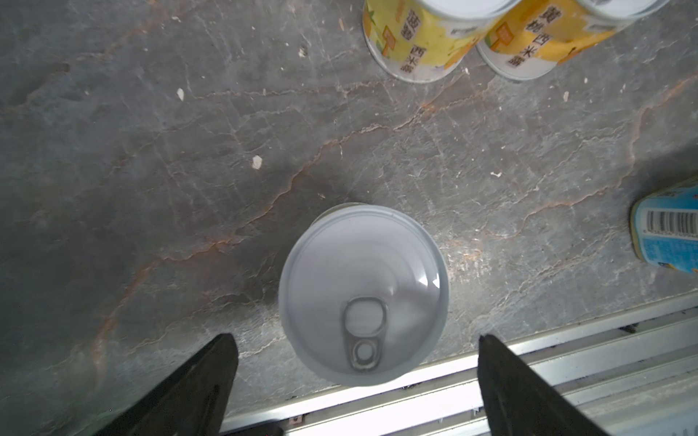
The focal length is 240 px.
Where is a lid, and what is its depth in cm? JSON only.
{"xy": [364, 283], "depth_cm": 11.3}
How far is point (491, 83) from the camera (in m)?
0.172
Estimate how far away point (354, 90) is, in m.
0.163
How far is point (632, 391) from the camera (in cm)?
19.3
